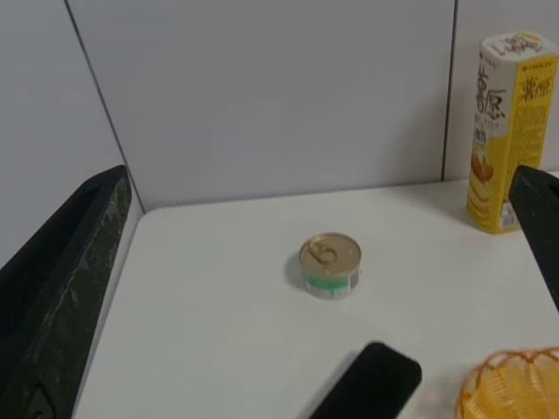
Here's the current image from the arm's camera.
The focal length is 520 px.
To centre the basket at 527,413 in the photo, should the camera be panned right or left?
right
To lose sight of the carton at 517,53 as quickly as possible by panning, which way should the camera go, right or left?
left
